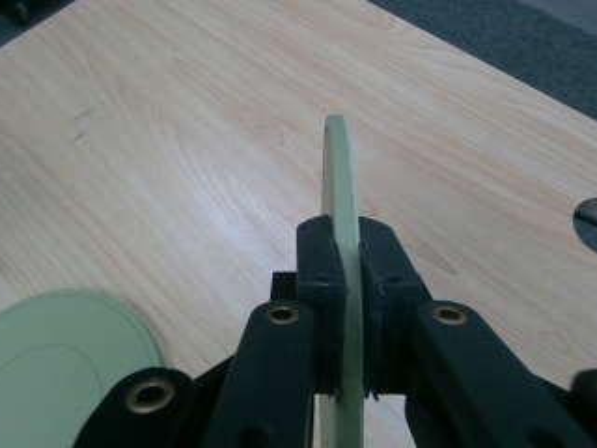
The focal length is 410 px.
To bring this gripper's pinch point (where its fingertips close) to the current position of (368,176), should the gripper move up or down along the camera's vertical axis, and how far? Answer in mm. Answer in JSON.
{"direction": "up", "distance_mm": 45}

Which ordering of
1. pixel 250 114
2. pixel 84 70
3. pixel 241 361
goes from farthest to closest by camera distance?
1. pixel 84 70
2. pixel 250 114
3. pixel 241 361

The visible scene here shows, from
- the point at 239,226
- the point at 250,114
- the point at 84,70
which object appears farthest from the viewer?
the point at 84,70

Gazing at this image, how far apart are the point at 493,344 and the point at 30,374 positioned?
30.0cm

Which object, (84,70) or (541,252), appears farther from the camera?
(84,70)

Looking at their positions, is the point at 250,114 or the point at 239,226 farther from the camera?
the point at 250,114

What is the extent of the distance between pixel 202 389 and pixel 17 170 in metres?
0.376

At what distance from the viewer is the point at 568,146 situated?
324mm

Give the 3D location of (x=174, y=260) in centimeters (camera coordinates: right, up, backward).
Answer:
(-9.3, -2.7, -30.6)

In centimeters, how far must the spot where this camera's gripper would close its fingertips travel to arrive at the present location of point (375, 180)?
22.1

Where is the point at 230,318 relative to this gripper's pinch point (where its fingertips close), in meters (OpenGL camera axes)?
(-0.058, -0.059, -0.172)

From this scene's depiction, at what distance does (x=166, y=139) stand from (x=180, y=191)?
5.7 centimetres

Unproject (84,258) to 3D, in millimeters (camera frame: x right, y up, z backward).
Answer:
(-163, -26, -312)

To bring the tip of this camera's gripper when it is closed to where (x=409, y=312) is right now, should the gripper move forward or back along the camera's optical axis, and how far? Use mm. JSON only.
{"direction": "back", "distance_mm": 34}

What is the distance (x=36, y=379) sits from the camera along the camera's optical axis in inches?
10.43

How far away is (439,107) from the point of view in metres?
0.351

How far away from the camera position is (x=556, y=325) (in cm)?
26.4

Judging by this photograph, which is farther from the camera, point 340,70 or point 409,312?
point 340,70

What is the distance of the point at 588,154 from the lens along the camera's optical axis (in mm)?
320

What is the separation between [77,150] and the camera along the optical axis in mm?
358

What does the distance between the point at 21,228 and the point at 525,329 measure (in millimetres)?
385

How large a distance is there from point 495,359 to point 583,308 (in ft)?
0.872

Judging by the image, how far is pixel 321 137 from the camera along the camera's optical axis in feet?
1.134

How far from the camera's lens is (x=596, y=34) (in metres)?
1.168

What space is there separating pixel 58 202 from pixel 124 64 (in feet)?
0.514

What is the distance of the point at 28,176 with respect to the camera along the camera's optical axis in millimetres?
350

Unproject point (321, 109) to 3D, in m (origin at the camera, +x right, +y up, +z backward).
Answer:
(0.021, 0.102, -0.359)
